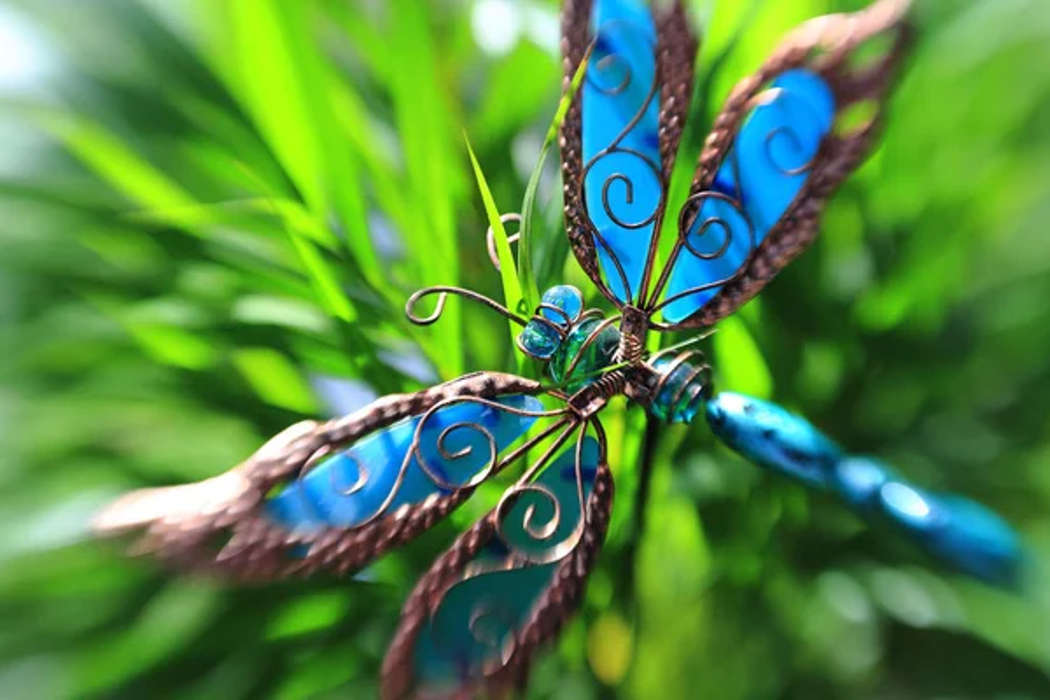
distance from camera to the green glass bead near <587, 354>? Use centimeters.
Approximately 18.8 cm
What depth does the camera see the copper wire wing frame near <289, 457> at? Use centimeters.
Approximately 17.2 cm
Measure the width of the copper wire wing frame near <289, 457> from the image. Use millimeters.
Approximately 24 mm
